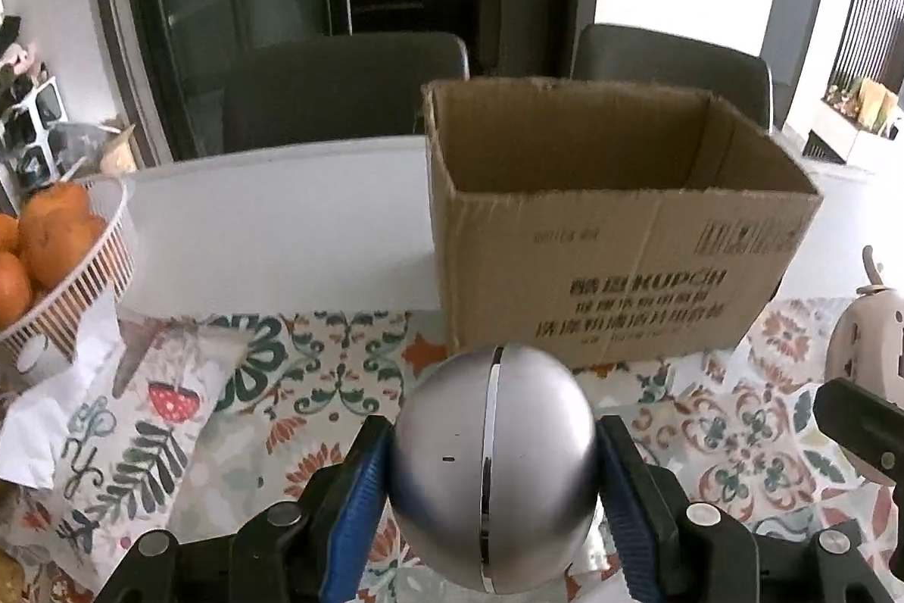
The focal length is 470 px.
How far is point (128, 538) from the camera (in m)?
0.18
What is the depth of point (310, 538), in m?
0.07
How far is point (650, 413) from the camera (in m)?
0.30
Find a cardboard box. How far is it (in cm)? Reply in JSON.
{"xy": [609, 223], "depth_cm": 21.7}
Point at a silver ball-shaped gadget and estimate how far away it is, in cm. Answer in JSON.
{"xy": [495, 455], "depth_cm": 9.6}
